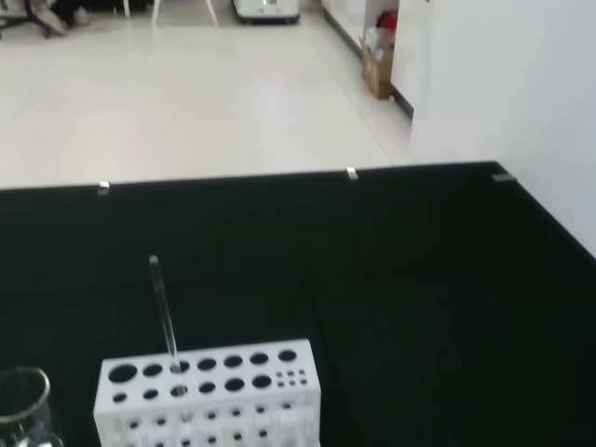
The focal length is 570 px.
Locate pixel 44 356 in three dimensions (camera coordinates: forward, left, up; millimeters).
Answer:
(740, 329, -171)

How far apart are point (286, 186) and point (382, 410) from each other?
0.560 metres

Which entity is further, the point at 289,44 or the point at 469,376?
the point at 289,44

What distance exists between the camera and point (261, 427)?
24.14 inches

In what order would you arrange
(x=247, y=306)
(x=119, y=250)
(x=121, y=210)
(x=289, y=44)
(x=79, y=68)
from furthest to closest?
(x=289, y=44)
(x=79, y=68)
(x=121, y=210)
(x=119, y=250)
(x=247, y=306)

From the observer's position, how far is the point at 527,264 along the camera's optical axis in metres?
0.950

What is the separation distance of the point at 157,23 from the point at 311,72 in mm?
1589

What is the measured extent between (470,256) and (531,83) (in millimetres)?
423

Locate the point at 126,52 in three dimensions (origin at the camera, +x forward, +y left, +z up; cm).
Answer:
(400.7, 121.4, 120.0)

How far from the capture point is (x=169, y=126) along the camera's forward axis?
301.2 centimetres

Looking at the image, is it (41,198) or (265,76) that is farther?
(265,76)

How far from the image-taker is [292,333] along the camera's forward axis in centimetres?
79.0

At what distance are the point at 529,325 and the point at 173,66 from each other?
342.6 centimetres

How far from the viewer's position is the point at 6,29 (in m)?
4.301

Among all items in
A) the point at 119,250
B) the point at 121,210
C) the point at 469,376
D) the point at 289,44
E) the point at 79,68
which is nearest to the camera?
the point at 469,376

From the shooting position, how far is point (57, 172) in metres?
2.516

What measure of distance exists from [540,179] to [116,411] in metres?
0.915

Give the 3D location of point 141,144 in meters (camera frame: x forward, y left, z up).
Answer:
(2.801, 0.779, 0.389)

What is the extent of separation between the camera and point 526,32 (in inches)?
45.18

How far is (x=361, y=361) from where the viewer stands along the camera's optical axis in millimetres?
751

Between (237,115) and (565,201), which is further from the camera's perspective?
(237,115)

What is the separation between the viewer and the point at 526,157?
1183 mm

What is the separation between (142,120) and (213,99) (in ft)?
1.620
